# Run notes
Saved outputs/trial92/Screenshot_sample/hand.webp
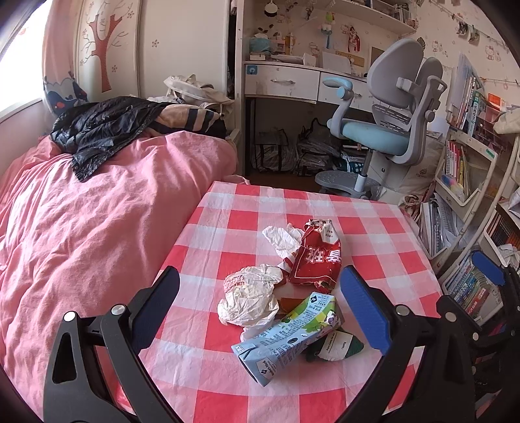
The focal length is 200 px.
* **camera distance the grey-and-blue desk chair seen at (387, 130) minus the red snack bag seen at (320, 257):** 301 mm
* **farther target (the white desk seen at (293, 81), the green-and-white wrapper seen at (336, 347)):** the white desk
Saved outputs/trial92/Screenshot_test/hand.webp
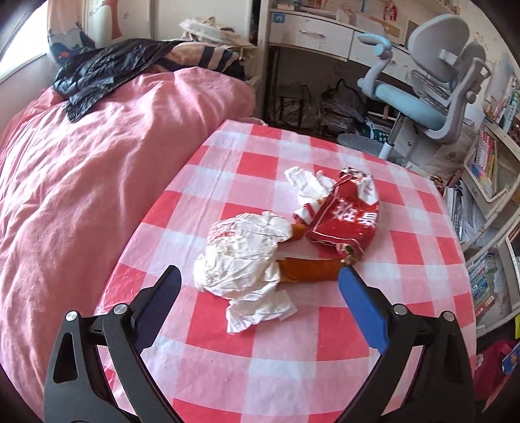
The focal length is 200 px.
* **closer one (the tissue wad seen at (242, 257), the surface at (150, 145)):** the tissue wad seen at (242, 257)
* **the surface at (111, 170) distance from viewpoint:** 206 mm
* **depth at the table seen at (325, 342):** 146 mm
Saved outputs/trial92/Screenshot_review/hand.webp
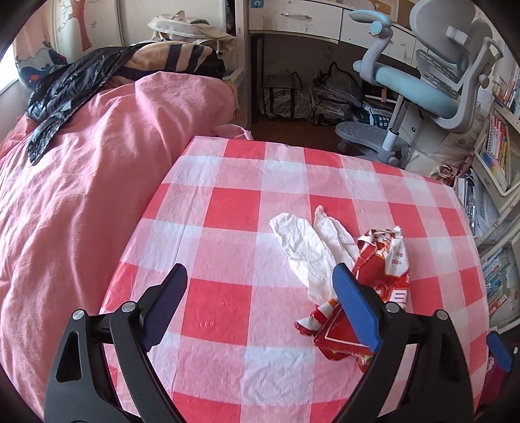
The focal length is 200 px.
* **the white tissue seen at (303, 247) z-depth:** 180 mm
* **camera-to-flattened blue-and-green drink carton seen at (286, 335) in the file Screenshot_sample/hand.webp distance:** 181 mm
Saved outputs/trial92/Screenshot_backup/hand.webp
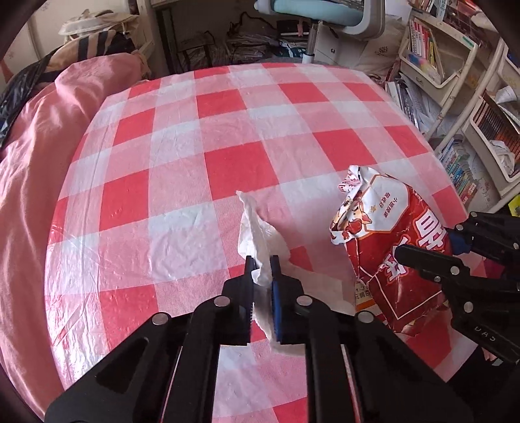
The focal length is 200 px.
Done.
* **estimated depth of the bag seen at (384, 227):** 112 mm
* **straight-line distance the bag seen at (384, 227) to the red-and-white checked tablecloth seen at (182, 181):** 160 mm
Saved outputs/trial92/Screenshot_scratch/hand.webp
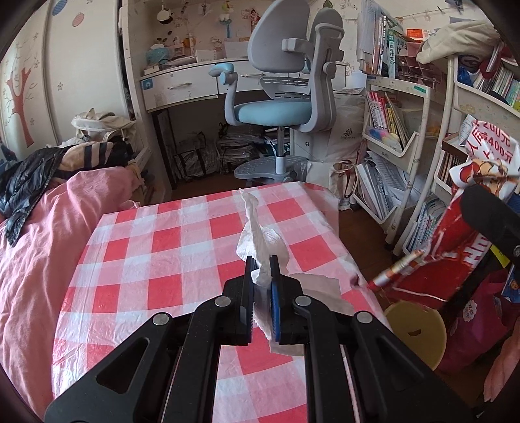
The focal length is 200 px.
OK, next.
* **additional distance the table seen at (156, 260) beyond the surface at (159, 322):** 231 mm
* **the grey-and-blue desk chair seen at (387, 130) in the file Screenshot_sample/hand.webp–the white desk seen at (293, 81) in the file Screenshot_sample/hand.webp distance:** 591 mm
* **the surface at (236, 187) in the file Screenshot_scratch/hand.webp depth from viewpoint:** 1296 mm
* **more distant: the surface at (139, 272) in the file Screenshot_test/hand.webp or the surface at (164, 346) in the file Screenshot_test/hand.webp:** the surface at (139, 272) in the file Screenshot_test/hand.webp
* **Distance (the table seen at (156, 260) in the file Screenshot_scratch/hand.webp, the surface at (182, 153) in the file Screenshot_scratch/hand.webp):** 1156 mm
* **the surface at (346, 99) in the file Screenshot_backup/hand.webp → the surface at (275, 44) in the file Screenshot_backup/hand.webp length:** 1218 mm
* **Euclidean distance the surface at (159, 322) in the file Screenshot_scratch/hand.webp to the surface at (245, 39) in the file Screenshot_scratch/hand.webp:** 1722 mm
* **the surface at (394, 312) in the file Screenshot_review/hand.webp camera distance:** 62 mm
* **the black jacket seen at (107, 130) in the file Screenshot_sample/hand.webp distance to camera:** 515 mm
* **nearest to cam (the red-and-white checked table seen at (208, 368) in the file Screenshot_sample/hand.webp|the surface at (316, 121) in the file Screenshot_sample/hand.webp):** the red-and-white checked table seen at (208, 368) in the file Screenshot_sample/hand.webp
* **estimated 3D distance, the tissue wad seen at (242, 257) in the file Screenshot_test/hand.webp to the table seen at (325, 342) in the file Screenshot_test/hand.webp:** 110 mm
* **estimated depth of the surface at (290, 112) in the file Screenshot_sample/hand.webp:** 1489 mm
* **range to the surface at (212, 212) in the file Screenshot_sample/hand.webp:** 397 mm
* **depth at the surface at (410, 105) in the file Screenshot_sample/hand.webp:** 520 mm
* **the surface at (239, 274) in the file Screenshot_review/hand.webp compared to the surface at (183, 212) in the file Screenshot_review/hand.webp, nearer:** the surface at (239, 274) in the file Screenshot_review/hand.webp
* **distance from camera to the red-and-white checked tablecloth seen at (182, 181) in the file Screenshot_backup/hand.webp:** 163 mm
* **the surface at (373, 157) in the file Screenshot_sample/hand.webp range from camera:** 1144 mm
